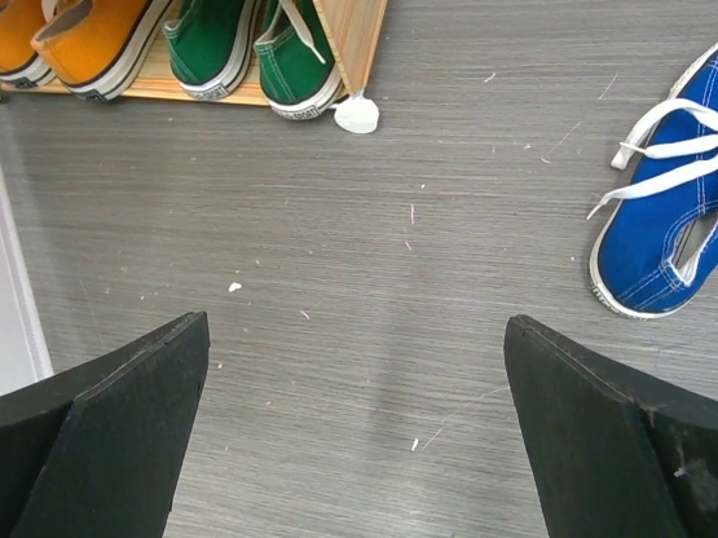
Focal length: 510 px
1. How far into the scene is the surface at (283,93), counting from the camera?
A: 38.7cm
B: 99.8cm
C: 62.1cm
A
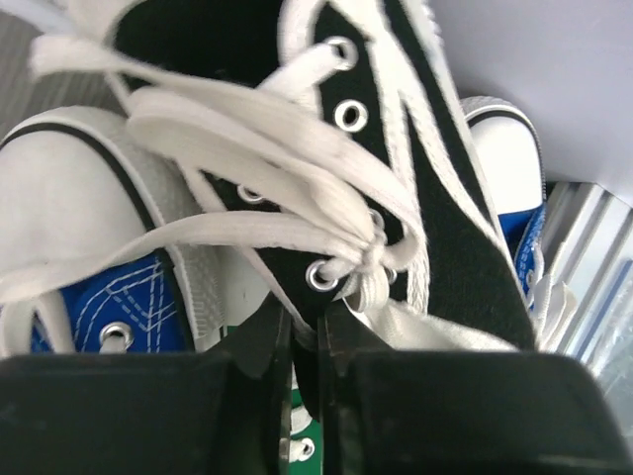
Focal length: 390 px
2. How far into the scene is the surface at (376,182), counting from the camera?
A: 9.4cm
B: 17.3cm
A
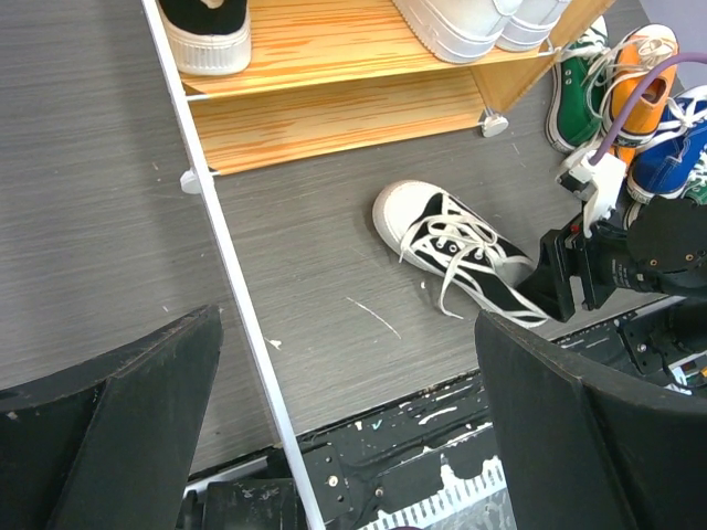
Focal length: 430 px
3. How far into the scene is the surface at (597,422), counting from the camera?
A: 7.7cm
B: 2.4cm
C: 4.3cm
A
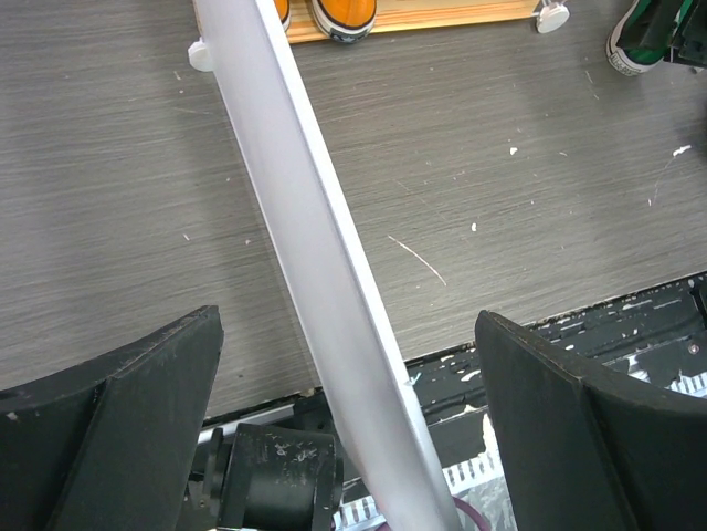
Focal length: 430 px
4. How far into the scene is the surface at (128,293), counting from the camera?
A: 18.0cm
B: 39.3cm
B
